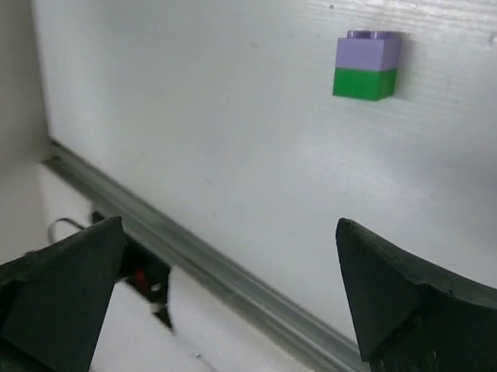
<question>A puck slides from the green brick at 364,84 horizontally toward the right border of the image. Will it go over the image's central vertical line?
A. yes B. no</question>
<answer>B</answer>
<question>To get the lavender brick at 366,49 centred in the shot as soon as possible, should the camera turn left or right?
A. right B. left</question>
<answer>A</answer>
